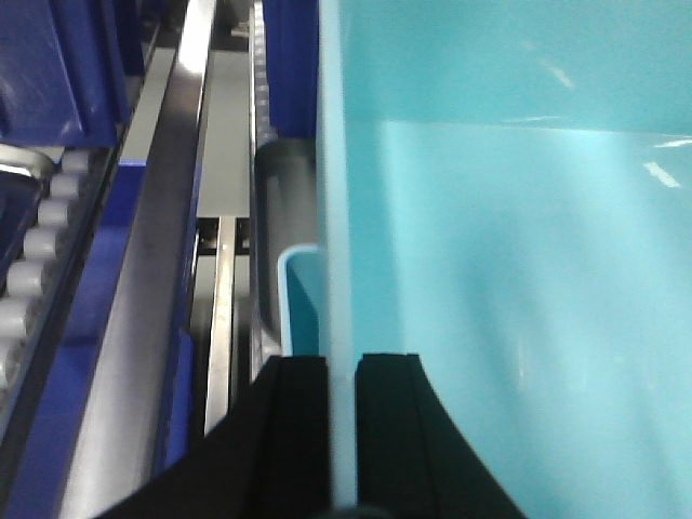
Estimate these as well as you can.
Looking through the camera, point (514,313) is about 8.4 in away.
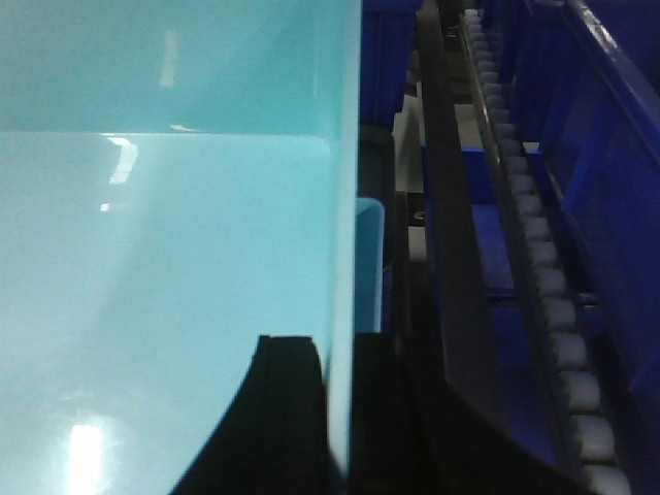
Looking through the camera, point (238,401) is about 3.5 in away.
